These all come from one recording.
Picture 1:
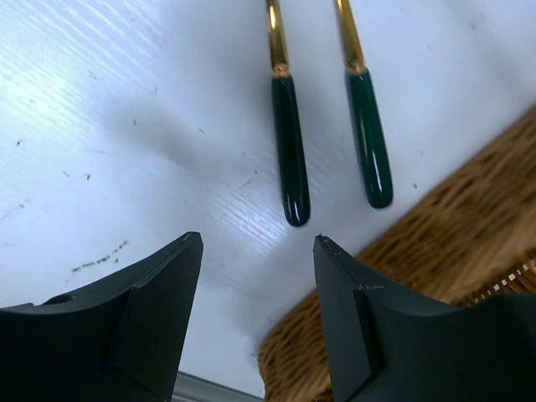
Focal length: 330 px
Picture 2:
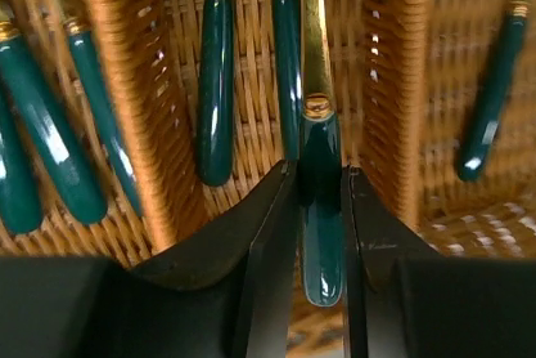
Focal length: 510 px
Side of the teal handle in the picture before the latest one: right.
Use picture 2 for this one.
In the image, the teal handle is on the left.
